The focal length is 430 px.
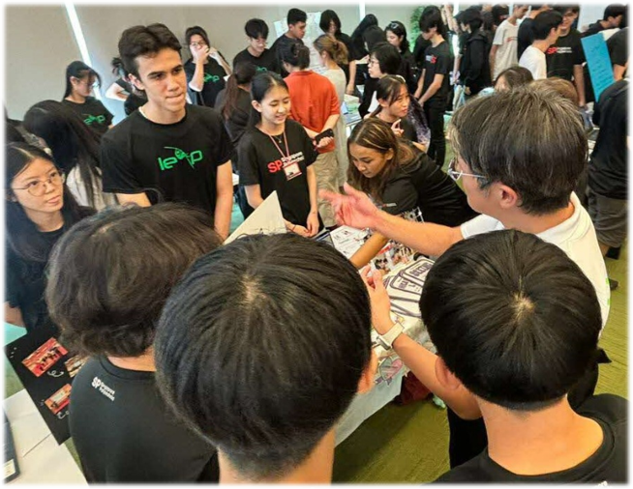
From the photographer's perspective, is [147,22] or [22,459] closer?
[22,459]

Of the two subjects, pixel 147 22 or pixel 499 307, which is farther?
pixel 147 22

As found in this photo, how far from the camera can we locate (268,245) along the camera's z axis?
0.51m

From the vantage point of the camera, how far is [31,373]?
3.14ft

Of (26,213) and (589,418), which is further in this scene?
(26,213)

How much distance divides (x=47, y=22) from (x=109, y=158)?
2661 millimetres

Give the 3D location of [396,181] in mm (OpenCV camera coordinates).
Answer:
(323, -257, 1733)

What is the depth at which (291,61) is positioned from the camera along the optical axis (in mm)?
2750

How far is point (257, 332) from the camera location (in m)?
0.44

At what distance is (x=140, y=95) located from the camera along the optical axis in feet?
10.2

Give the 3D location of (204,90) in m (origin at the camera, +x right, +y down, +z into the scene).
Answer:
(-0.96, -1.33, 3.68)

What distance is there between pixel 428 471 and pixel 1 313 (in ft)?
5.17

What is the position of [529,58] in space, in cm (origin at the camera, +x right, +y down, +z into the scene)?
(135, -117, 270)

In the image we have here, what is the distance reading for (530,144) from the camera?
912mm

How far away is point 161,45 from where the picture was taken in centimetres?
152

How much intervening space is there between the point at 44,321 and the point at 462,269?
133 cm

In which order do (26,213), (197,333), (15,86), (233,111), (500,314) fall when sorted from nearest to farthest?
1. (197,333)
2. (500,314)
3. (26,213)
4. (233,111)
5. (15,86)

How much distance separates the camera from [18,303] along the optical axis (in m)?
1.37

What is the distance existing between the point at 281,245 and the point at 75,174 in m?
1.96

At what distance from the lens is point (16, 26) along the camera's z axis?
10.6 feet

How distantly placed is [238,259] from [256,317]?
0.08 m

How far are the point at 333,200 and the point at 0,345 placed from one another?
1978 millimetres

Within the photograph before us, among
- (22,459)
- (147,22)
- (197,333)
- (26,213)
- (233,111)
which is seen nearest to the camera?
(197,333)
